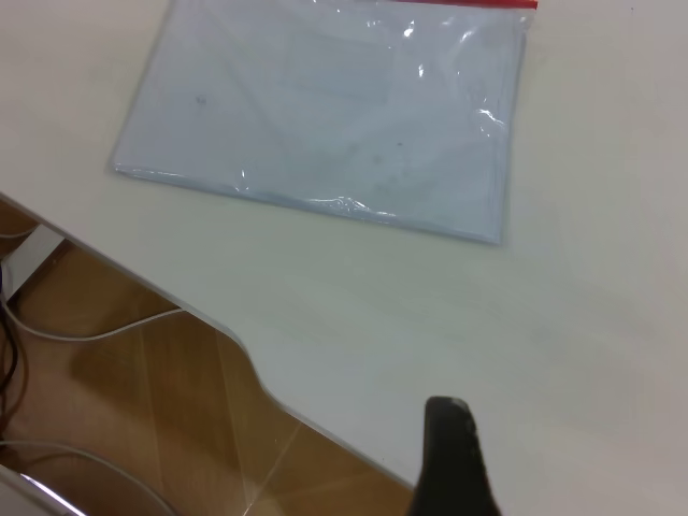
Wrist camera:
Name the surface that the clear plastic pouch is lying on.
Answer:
The white tabletop
Say whether the bag at (334, 109) sits closer to the lens than the point at (135, 462) does.
Answer:
Yes.
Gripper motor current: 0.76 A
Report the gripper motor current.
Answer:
0.76 A
At what distance from the camera does the point at (183, 369) appear?
Answer:
By my estimate, the point at (183, 369) is 1264 mm from the camera.
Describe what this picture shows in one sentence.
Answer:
A flat, clear plastic pouch with a red strip along its top edge lies on a white table, with a brown floor and some cables visible below and a blurry dark object at the bottom of the view.
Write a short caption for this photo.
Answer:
Clear plastic pouch on a white table
Which is at less depth: the point at (357, 280) or the point at (170, 443)?
Answer:
For the point at (357, 280) versus the point at (170, 443), closer to the camera is the point at (357, 280).
